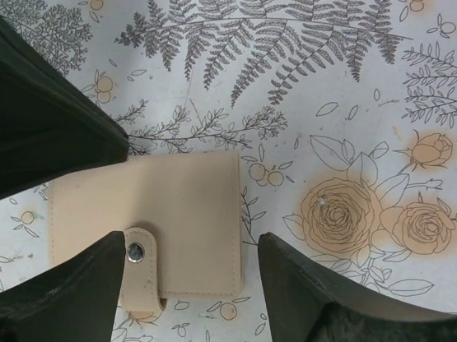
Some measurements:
<question>The distance from the gripper fingertips to the beige card holder at (164, 197) is what in meters? A rough figure will do. Format: JSON</question>
<answer>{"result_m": 0.05}</answer>
